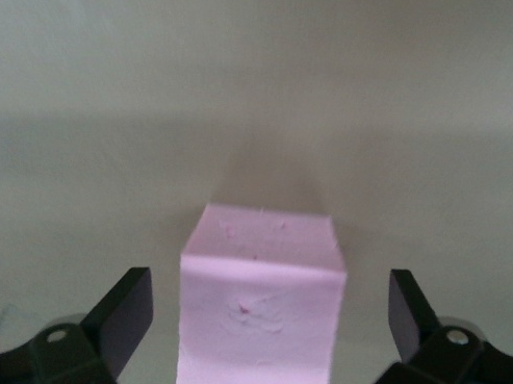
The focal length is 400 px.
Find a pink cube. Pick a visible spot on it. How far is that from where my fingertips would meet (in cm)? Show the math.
Where the fingertips would meet: at (270, 292), depth ≈ 16.4 cm
Pink cube: at (262, 303), depth ≈ 14.5 cm
Forward = object depth - fingertip depth = 14.5 - 16.4 = -1.9 cm
Right of the fingertips ≈ -0.2 cm
Down from the fingertips ≈ -0.3 cm
Total distance = √(forward² + right² + down²) = √((-1.9)² + (-0.2)² + (-0.3)²) = 1.9 cm
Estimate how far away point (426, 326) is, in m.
0.12
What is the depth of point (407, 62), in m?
0.20
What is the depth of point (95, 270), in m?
0.21
